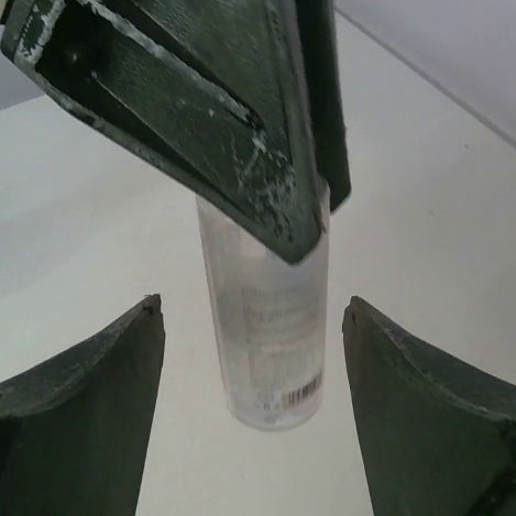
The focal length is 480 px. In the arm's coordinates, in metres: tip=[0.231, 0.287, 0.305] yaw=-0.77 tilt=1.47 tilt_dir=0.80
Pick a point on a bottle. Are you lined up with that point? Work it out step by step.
Bottle: pixel (266, 291)
Going straight down, the gripper lands at: (254, 306)
Offset right in the image ≈ 0.004 m
Offset up in the image ≈ 0.001 m
Image right, in the arm's axes = (cos(yaw), sin(yaw)) = (cos(-0.77), sin(-0.77)) = (0.718, -0.696)
Image up, in the arm's axes = (-sin(yaw), cos(yaw)) = (0.696, 0.718)
Move = offset right * image right + offset up * image up = 0.004 * (0.718, -0.696) + 0.001 * (0.696, 0.718) = (0.004, -0.002) m
New position = tip + move = (0.231, 0.287) + (0.004, -0.002) = (0.235, 0.285) m
Distance to move = sqrt(0.004^2 + (-0.002)^2) = 0.004 m
Lined up (within 0.02 m)? 0.004 < 0.02, so yes
